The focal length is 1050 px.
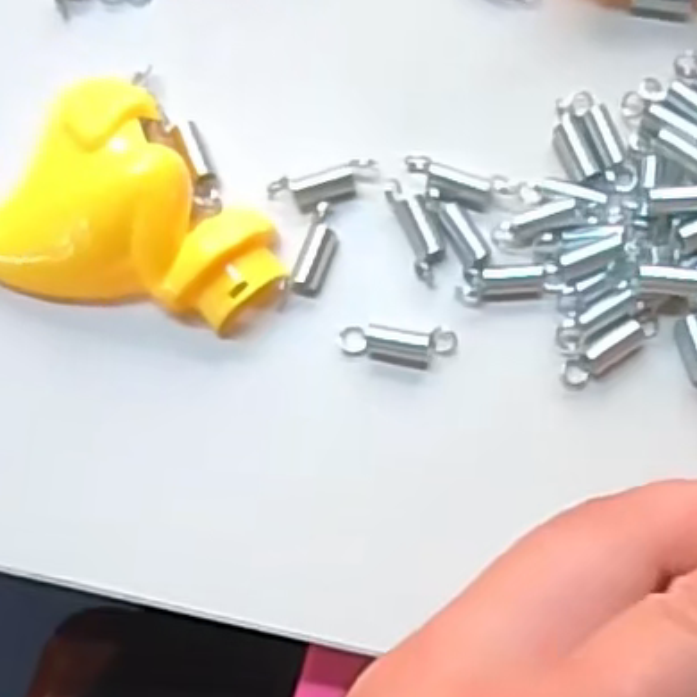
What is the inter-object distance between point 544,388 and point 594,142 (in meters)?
0.064

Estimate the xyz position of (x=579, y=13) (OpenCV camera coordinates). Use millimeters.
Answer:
(61, -88, 272)

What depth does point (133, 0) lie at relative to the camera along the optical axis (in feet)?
0.908

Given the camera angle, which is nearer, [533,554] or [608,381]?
[533,554]

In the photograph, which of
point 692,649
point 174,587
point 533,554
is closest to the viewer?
point 692,649

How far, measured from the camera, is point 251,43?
0.279 meters

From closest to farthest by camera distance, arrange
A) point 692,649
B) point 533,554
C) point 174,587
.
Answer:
point 692,649
point 533,554
point 174,587

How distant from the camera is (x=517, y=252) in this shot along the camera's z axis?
259mm

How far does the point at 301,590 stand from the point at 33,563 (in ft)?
0.200

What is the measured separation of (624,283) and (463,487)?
0.063 meters

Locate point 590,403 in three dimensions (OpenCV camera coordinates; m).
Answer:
(0.060, 0.014, 0.256)

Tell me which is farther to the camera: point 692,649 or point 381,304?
point 381,304

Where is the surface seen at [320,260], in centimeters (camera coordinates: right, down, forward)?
(-0.7, -2.2, 26.2)

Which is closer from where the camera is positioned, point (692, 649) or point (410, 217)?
point (692, 649)

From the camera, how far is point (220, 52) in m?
0.278

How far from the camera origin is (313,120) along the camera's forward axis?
0.905ft

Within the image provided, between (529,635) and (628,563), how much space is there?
0.87 inches

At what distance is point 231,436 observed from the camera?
10.10 inches

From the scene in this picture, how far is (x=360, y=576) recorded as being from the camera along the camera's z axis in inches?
9.77

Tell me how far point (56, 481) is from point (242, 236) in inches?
2.81

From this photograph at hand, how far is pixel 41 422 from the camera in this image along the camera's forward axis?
25.5 centimetres

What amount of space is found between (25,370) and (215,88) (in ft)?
0.283

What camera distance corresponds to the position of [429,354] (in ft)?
0.847
